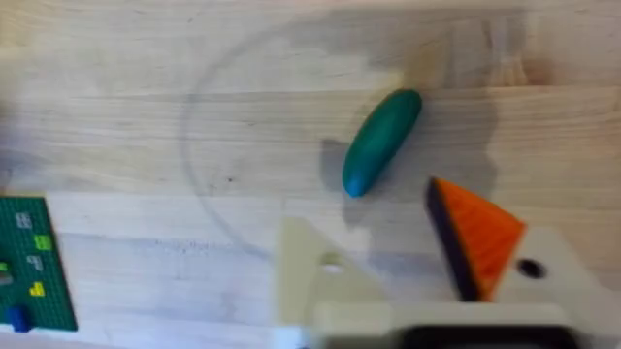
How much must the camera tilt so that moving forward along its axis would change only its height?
Approximately 19 deg
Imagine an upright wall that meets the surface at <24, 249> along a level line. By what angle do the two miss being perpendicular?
Approximately 1 deg
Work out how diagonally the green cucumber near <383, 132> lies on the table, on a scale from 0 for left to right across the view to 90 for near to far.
Approximately 59 deg
